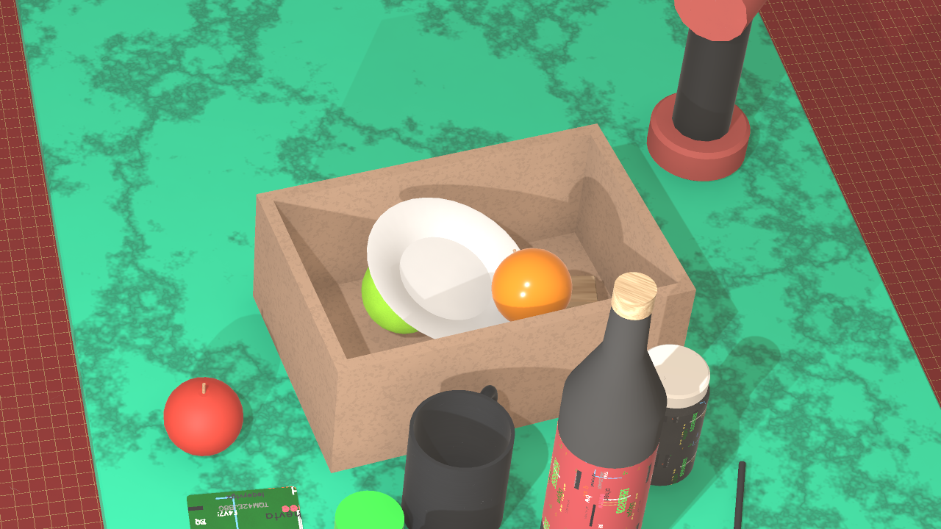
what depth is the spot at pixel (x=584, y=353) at 2.06 metres
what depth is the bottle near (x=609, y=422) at 1.85 metres
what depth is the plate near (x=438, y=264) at 2.10 metres
